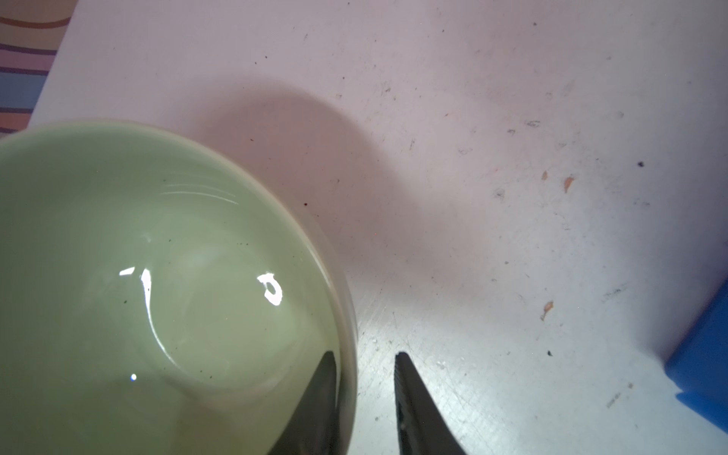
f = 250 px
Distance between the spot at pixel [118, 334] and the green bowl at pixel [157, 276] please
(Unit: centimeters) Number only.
3
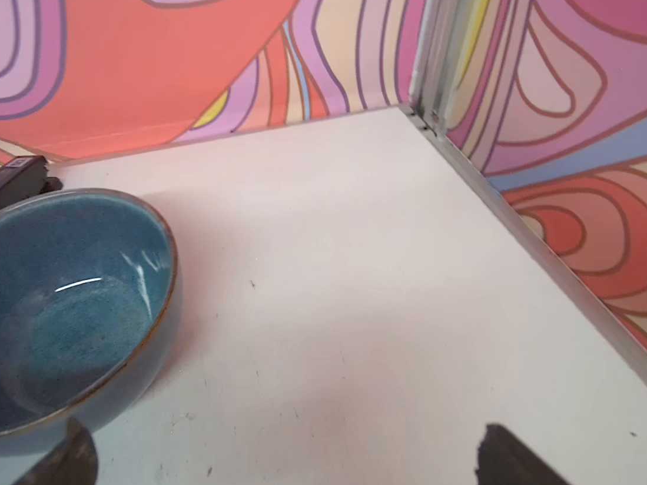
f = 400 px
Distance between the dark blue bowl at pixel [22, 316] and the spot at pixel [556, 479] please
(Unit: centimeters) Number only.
29
